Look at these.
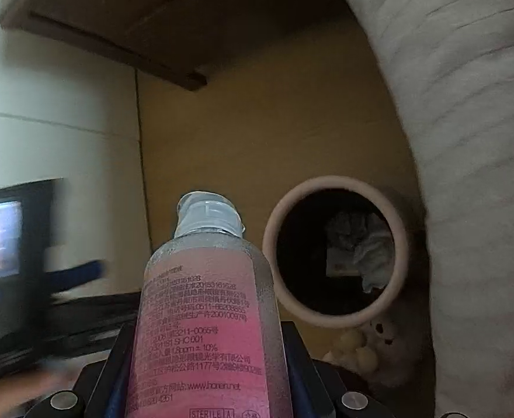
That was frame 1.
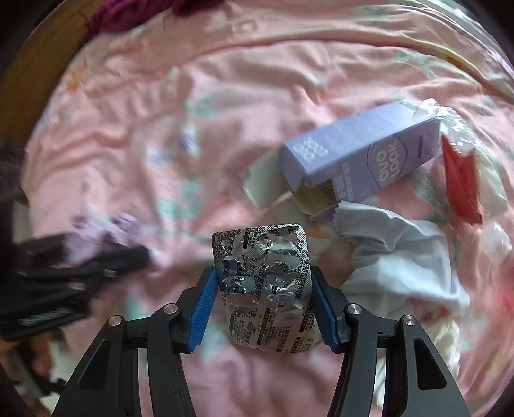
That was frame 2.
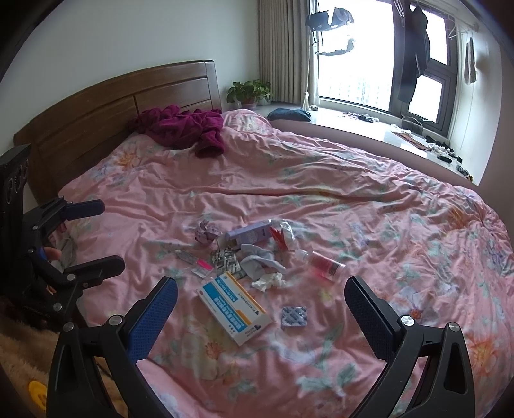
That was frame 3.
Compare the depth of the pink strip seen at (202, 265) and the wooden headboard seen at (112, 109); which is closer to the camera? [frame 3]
the pink strip

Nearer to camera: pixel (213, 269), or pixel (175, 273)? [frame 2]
pixel (213, 269)

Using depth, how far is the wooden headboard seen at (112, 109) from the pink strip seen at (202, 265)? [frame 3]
approx. 0.987 m

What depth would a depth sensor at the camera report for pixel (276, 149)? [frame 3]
approx. 0.803 m

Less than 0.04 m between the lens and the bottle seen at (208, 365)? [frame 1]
no

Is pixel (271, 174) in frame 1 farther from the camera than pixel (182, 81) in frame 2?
yes

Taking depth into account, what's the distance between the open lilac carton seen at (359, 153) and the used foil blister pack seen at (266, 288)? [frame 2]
approx. 0.085 m

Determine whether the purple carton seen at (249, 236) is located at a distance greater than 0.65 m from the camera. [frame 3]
no

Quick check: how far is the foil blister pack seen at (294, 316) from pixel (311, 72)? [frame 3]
approx. 2.140 m

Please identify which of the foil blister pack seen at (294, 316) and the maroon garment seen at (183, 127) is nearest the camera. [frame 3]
the foil blister pack

